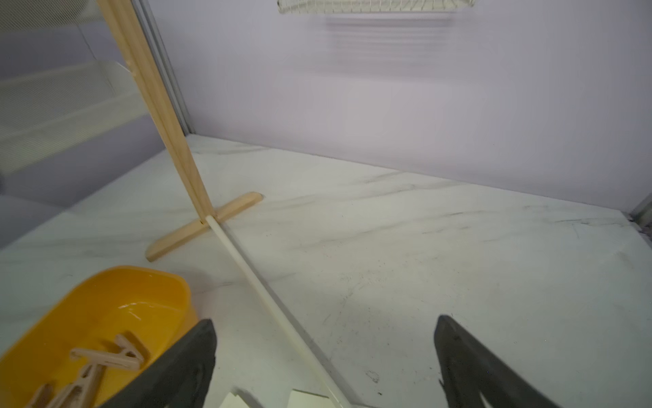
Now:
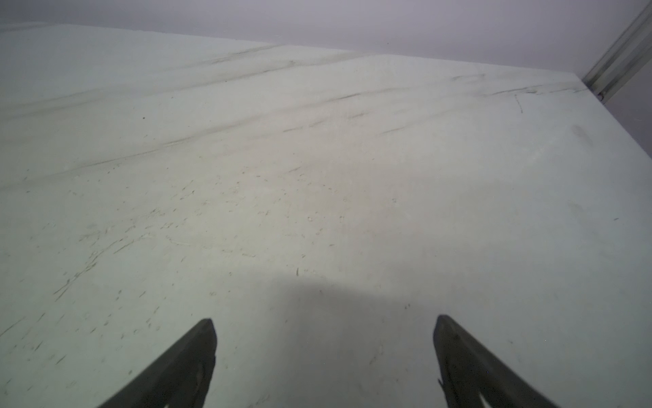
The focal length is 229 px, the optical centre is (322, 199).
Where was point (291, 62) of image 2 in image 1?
[413, 186]
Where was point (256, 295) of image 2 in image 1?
[434, 322]
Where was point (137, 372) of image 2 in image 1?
[390, 344]
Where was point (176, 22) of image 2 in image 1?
[335, 151]
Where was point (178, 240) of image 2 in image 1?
[386, 288]
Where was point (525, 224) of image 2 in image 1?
[584, 313]
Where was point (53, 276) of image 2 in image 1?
[336, 295]
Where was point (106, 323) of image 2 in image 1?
[368, 321]
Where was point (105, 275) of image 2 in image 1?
[359, 299]
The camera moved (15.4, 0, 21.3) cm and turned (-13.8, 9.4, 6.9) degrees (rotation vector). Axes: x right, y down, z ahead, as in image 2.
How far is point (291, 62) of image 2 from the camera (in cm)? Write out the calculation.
In image 1: (413, 186)
Lens distortion: small, but non-square pixels can throw off triangulation
Estimated depth ≈ 32.0 cm
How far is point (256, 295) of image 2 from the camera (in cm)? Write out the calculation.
In image 1: (434, 322)
Lens distortion: small, but non-square pixels can throw off triangulation
Estimated depth ≈ 15.0 cm
